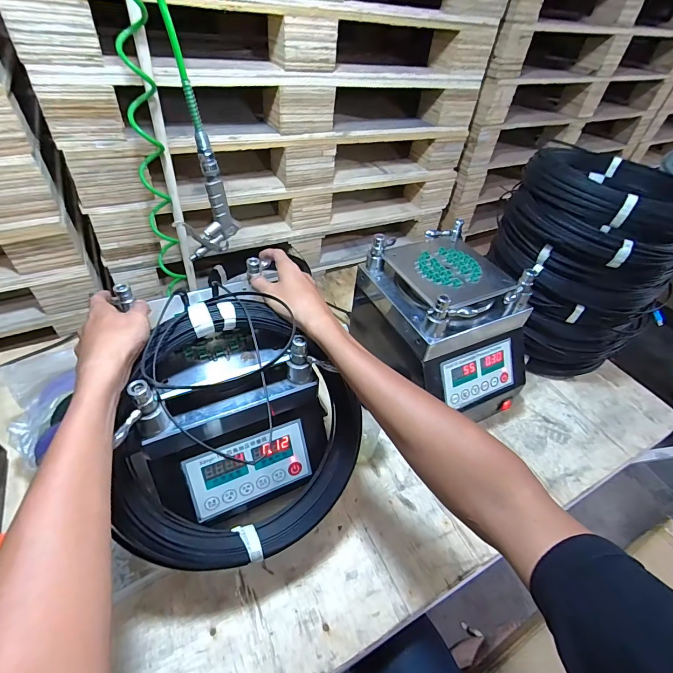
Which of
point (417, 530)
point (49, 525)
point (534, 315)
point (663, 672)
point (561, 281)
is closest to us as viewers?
point (663, 672)

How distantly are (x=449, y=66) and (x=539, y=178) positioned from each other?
1.653ft

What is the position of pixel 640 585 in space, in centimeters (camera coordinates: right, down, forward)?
(19.1, 15.7, 23.2)

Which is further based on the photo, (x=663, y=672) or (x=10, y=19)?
(x=10, y=19)

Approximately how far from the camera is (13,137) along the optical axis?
0.641m

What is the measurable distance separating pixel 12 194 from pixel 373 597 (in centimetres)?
93.4

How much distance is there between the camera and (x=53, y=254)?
797 mm

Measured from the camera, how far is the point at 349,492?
60.9 cm

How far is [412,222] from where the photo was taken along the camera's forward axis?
48.78 inches

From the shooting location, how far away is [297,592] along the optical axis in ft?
1.677

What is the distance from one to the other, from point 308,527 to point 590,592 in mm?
318

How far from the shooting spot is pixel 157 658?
0.454 m

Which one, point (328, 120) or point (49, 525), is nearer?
point (49, 525)

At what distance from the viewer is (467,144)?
1113 millimetres

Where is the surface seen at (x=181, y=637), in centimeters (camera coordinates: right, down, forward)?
(-19.6, 38.1, 46.9)

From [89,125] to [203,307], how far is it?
53.9cm

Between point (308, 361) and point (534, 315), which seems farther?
point (534, 315)

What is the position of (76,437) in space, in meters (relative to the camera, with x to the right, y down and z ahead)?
(-0.199, 0.077, 0.282)

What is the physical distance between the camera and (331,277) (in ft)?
3.377

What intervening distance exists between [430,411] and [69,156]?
2.604ft

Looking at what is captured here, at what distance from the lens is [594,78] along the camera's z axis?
3.727ft

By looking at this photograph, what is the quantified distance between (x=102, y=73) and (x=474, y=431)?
82.3 cm

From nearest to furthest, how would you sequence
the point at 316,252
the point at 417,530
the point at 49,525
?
the point at 49,525 → the point at 417,530 → the point at 316,252
